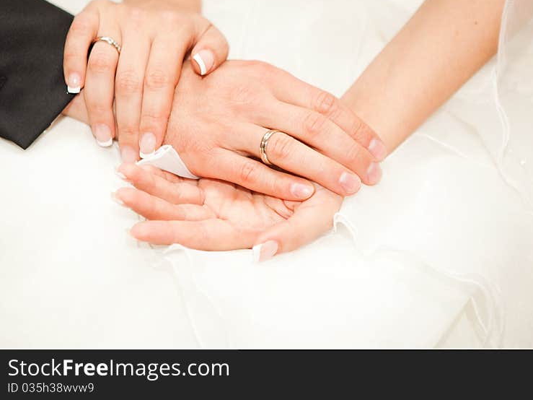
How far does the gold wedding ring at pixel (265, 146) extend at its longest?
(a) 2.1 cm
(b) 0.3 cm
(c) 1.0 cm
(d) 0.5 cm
(a)

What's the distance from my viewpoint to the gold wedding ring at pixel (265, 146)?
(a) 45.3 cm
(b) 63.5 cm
(b)

